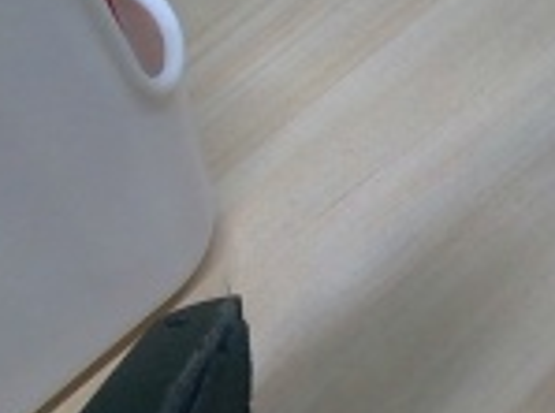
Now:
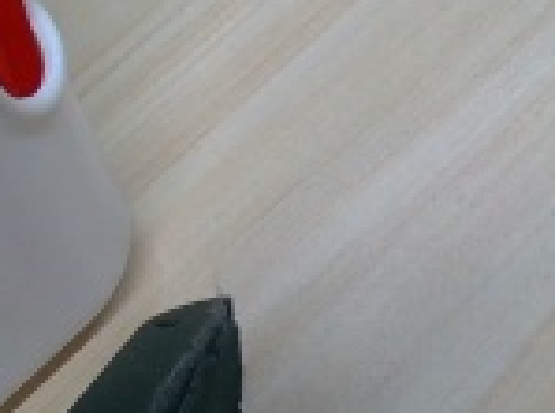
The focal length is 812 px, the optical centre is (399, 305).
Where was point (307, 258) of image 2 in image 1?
[374, 247]
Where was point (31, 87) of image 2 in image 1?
[158, 67]
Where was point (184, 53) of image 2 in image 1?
[260, 52]
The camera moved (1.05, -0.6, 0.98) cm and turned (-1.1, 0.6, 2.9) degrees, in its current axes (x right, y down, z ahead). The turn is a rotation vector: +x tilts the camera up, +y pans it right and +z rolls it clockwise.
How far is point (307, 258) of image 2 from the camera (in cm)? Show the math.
Match in image 1: (374, 247)
Lens distortion: small
Corrected for the turn = (374, 247) rotated by (1.1, -0.6, -2.9) degrees = (362, 233)
Disparity in x = 362 - 307 = 55 px
Pixels from centre = 362 - 399 = -37 px
Depth = (focal length * move right - pixels from centre * move ahead) / disparity = (812 * 1.05 - (-37) * 0.98) / 55 = (852.6 - (-36.26)) / 55 = 888.86 / 55 = 16.2 cm
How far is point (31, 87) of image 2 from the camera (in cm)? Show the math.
Match in image 1: (158, 67)
Lens distortion: small
Corrected for the turn = (158, 67) rotated by (1.1, -0.6, -2.9) degrees = (135, 62)
Disparity in x = 135 - 31 = 104 px
Pixels from centre = 135 - 399 = -264 px
Depth = (focal length * move right - pixels from centre * move ahead) / disparity = (812 * 1.05 - (-264) * 0.98) / 104 = (852.6 - (-258.72)) / 104 = 1111.32 / 104 = 10.7 cm
